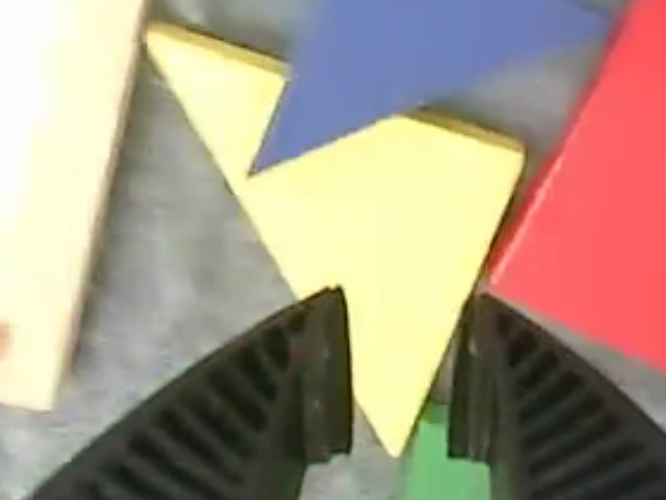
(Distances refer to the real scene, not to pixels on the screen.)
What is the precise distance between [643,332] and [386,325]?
49 millimetres

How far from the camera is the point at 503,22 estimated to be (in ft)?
0.604

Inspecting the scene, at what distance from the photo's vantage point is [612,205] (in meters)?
0.195

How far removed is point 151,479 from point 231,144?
10.5 cm

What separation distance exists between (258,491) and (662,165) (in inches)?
4.67

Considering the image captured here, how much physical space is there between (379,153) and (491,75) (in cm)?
2.5

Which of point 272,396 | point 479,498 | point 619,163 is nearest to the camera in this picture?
point 272,396

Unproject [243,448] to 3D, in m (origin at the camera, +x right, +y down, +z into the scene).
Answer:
(-0.008, 0.018, 0.104)

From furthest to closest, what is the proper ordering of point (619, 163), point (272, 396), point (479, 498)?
point (479, 498)
point (619, 163)
point (272, 396)

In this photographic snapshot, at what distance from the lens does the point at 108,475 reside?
9.9 centimetres

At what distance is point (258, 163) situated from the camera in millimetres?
195

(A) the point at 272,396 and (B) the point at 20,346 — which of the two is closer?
(A) the point at 272,396

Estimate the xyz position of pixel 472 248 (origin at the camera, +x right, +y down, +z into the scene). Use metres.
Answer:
(0.026, 0.000, 0.199)

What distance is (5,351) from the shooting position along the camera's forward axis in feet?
0.710

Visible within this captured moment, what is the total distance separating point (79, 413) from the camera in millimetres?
229

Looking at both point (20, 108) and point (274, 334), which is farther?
point (20, 108)

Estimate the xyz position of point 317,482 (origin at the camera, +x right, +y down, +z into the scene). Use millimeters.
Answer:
(-3, 49, 235)

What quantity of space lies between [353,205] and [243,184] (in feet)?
0.066

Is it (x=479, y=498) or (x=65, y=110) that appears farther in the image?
(x=479, y=498)

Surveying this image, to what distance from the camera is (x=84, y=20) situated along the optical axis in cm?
18.7

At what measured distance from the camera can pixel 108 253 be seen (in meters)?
0.214

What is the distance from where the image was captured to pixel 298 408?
113mm
